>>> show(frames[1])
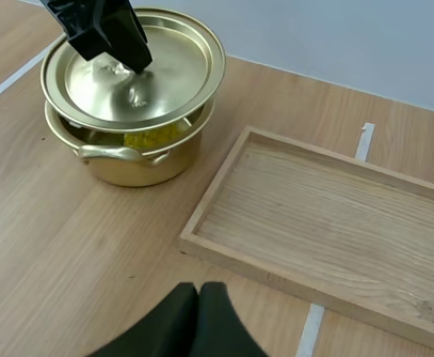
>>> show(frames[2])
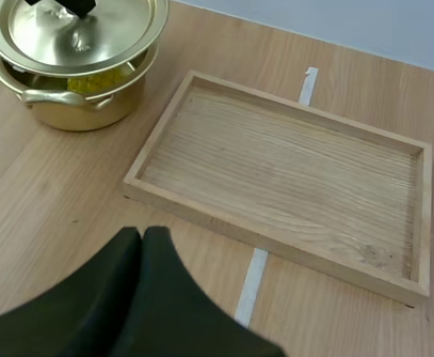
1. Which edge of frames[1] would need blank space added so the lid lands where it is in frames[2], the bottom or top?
Bottom
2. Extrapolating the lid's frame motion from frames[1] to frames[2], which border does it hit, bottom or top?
Top
